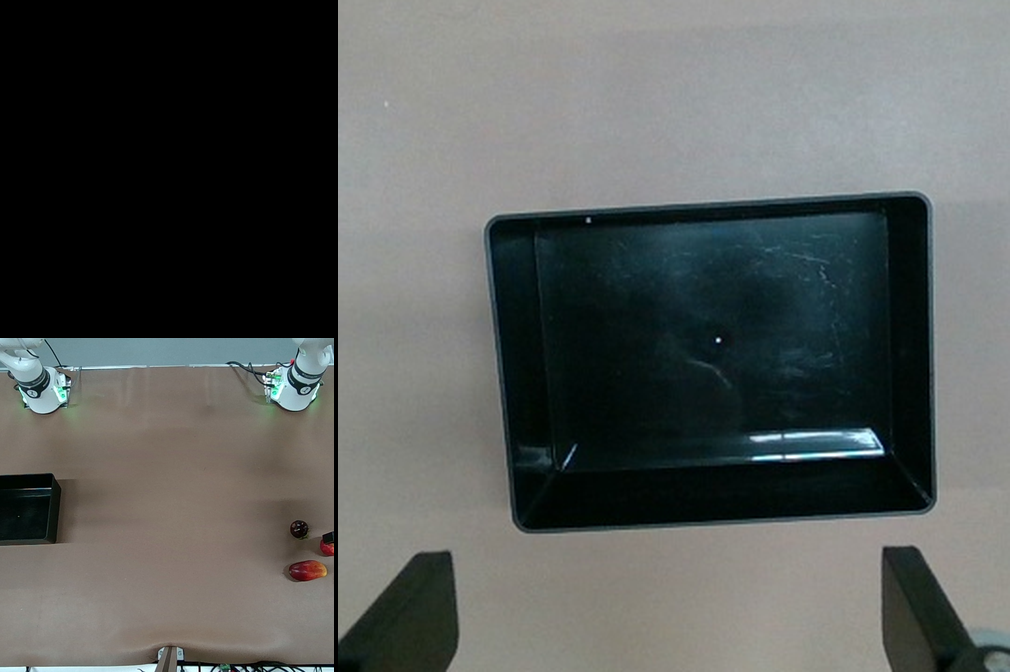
The gap from the gripper tips to the empty box seen at x=908, y=341 is around 0.446 m.
